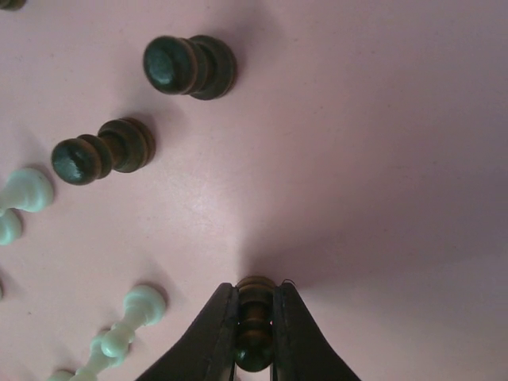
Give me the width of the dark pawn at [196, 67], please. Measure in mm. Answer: About 11 mm.
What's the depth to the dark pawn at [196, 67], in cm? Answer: About 6.2 cm.
